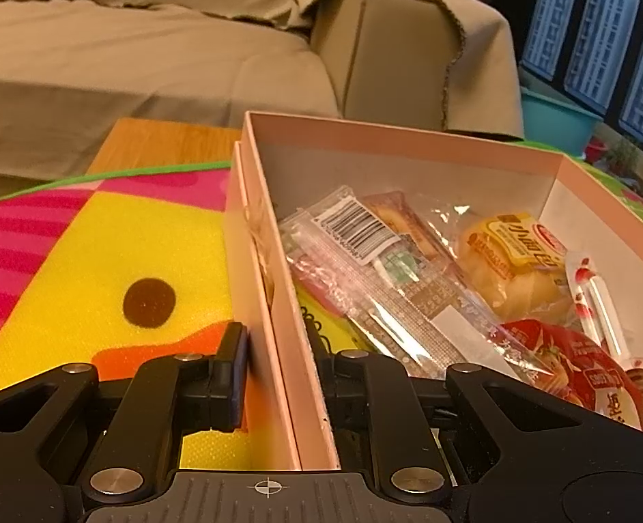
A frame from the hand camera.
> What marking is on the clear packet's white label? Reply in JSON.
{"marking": "barcode"}
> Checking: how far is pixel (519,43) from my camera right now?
121.9 centimetres.
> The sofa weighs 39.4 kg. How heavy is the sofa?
The sofa weighs 39.4 kg.
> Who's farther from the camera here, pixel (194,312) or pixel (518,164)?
Pixel (518,164).
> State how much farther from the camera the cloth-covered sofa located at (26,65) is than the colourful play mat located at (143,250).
45.5 centimetres.
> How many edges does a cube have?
Twelve edges
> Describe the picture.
A black gripper reaches towards an open pink-edged box of packaged items on a bright, colourful cloth or mat, with a beige sofa behind.
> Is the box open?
Yes, it's open.
